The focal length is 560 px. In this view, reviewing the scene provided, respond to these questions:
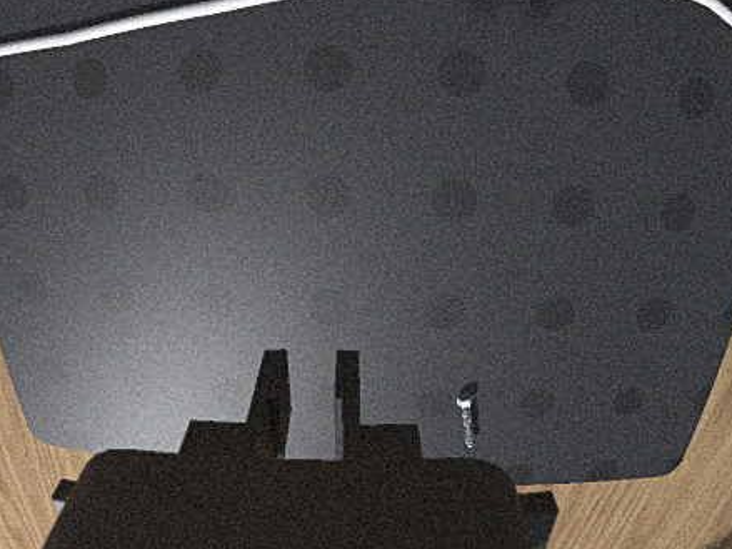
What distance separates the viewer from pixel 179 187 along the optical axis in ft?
0.67

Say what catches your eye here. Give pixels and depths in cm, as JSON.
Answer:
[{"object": "bolt", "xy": [467, 416], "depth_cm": 23.8}]

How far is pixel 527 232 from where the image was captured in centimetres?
20.6

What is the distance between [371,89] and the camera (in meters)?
0.19

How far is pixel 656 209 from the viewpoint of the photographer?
199mm

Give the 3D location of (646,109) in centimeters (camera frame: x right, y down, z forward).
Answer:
(10.5, -6.1, 18.3)

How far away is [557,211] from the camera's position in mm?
202

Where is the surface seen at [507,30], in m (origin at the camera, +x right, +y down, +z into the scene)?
(0.049, -0.084, 0.175)

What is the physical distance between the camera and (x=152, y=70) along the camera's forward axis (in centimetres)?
18.5

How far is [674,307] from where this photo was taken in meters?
0.22

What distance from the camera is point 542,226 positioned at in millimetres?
205
